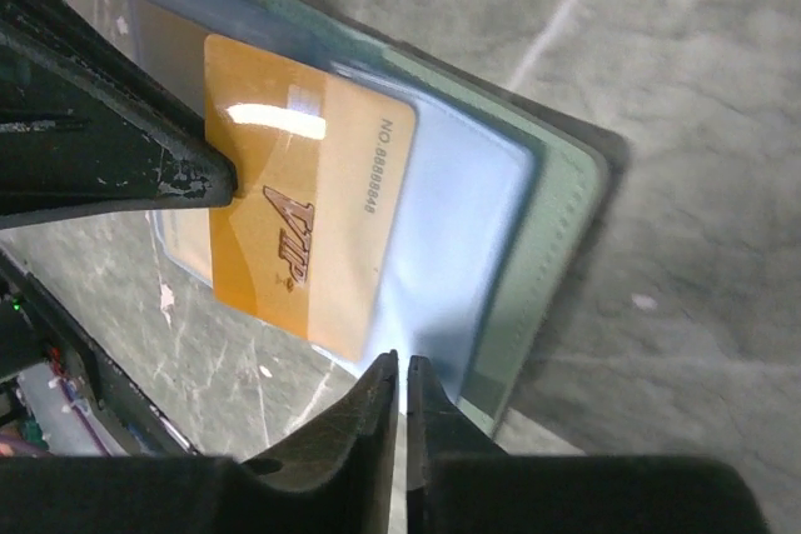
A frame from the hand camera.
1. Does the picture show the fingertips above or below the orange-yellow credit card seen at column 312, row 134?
Below
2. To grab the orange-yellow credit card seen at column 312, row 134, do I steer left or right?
Left
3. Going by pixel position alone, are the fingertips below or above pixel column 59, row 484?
Above
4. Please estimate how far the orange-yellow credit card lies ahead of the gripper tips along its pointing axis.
Around 0.033 m
